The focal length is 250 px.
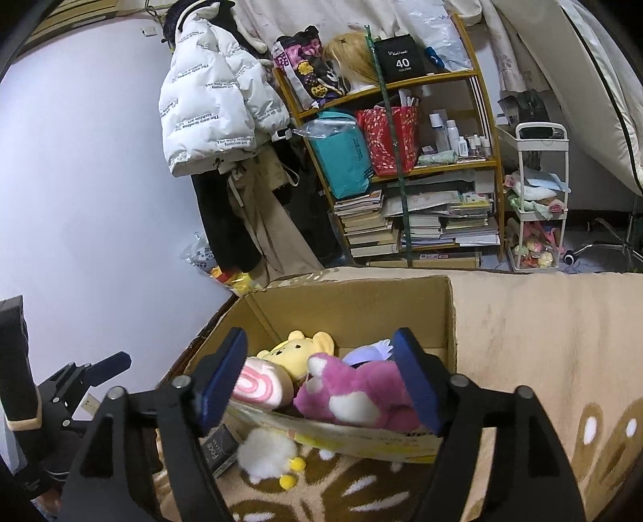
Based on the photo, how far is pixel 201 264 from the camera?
983mm

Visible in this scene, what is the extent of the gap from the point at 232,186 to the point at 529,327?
0.950 metres

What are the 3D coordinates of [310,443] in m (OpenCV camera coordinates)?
(-0.009, 0.170, 0.194)

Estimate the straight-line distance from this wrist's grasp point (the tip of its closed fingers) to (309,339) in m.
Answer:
0.183

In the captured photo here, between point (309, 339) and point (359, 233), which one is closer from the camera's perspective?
point (309, 339)

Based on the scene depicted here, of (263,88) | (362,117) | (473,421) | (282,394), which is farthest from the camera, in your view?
(362,117)

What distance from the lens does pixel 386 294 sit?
235 millimetres

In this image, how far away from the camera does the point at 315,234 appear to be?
110.6 centimetres

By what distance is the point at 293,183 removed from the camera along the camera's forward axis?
3.333 ft

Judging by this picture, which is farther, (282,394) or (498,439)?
(282,394)

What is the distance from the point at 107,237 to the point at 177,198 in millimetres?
377

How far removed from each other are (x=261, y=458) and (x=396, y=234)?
0.928 meters

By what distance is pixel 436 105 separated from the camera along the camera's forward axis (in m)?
0.789

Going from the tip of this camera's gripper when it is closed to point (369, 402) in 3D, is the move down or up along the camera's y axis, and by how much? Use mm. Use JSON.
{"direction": "down", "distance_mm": 55}

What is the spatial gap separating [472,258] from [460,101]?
0.658 m

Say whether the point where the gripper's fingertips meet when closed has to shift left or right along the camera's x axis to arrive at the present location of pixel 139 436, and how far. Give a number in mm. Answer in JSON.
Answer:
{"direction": "left", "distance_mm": 67}

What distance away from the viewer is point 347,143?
2.491ft

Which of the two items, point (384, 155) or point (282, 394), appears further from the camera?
point (384, 155)

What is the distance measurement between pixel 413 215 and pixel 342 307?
755 millimetres

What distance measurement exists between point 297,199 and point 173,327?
2.674ft

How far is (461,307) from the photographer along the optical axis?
29.4 centimetres

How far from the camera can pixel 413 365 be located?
3.38 inches

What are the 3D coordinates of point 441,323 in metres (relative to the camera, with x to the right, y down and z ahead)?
(0.126, 0.060, 0.233)

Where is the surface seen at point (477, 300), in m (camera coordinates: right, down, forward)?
(0.216, 0.046, 0.290)

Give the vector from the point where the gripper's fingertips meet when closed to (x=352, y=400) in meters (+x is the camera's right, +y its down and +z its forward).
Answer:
(0.021, 0.057, 0.025)

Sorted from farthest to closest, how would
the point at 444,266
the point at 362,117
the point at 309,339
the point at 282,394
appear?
the point at 444,266 > the point at 362,117 > the point at 309,339 > the point at 282,394

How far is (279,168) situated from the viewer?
0.939m
